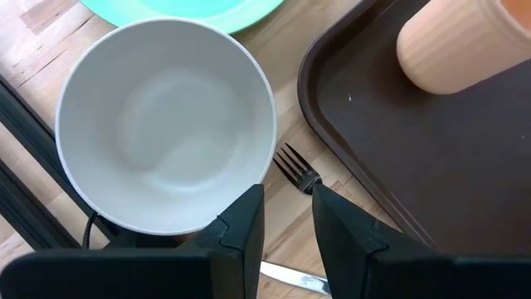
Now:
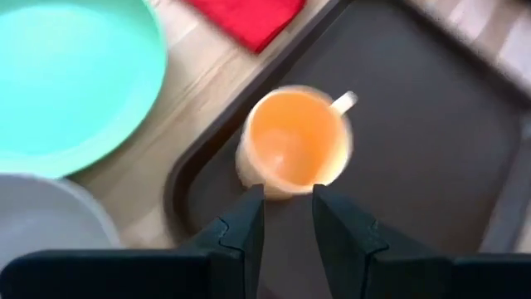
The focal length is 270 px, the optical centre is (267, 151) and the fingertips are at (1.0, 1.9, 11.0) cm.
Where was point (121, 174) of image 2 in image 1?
[264, 44]
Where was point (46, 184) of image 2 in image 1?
[224, 40]
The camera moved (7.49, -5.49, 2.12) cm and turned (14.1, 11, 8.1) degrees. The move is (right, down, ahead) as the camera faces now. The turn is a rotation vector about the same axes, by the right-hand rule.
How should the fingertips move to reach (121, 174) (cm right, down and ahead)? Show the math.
Match in image 1: (264, 44)
Lens distortion: small
With the camera's turn undone = (264, 44) rotated by (-14.1, -11, -8.1) degrees = (203, 119)
Disparity in x = 203 - 121 = 82 px
Pixels from centre = 203 - 267 = -64 px
Depth = (focal length * move right - pixels from centre * move ahead) / disparity = (270 * 7.49 - (-64) * 2.12) / 82 = (2022.3 - (-135.68)) / 82 = 2157.98 / 82 = 26.3 cm
Right of the camera ≈ -14.4 cm
Down from the camera ≈ 2.3 cm
From the fingertips = (right, down, depth) - fingertips = (-14.4, 2.3, 26.3) - (1.0, 1.9, 11.0) = (-15.4, 0.4, 15.3) cm
Would closing now pinch that exact spot? no
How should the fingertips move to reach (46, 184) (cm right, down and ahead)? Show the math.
Match in image 1: (224, 40)
Lens distortion: small
With the camera's turn undone = (224, 40) rotated by (-14.1, -11, -8.1) degrees = (162, 119)
Disparity in x = 162 - 46 = 116 px
Pixels from centre = 162 - 267 = -105 px
Depth = (focal length * move right - pixels from centre * move ahead) / disparity = (270 * 7.49 - (-105) * 2.12) / 116 = (2022.3 - (-222.6)) / 116 = 2244.9 / 116 = 19.4 cm
Right of the camera ≈ -16.1 cm
Down from the camera ≈ 2.4 cm
From the fingertips = (right, down, depth) - fingertips = (-16.1, 2.4, 19.4) - (1.0, 1.9, 11.0) = (-17.1, 0.5, 8.4) cm
Would closing now pinch that exact spot? no
